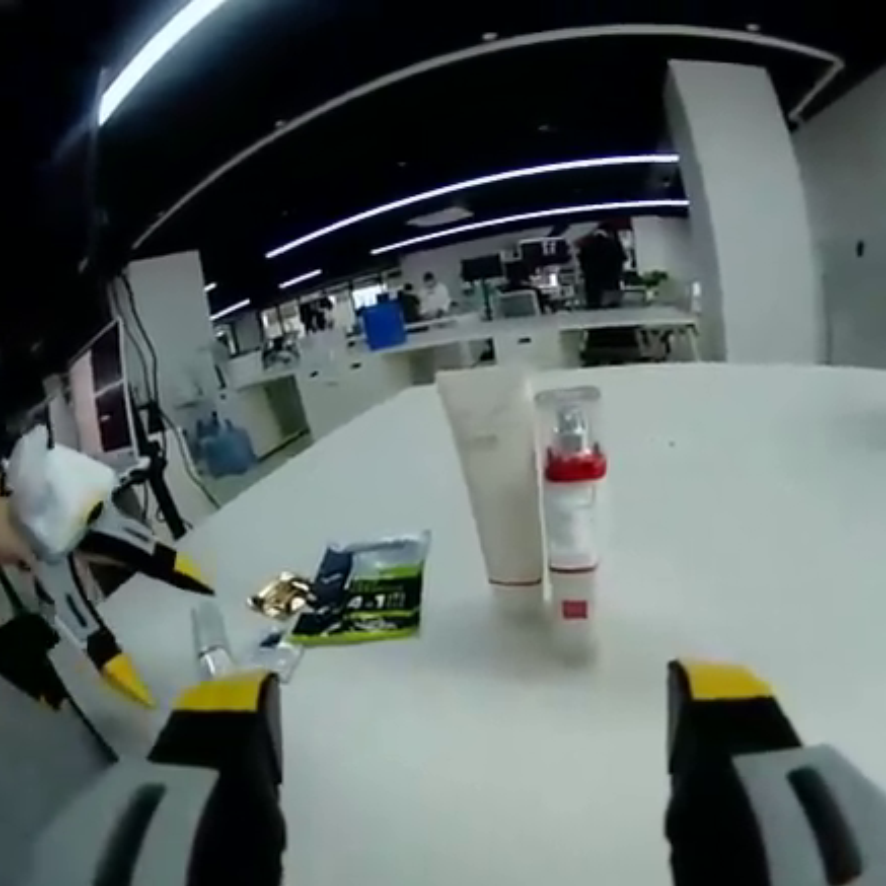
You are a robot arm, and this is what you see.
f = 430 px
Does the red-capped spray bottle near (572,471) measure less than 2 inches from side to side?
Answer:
Yes.
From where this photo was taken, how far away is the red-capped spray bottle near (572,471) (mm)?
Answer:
241 millimeters.
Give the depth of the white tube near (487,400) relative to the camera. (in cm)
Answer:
25.3 centimeters.
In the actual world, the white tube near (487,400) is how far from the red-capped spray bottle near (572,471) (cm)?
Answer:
6.6 centimeters.
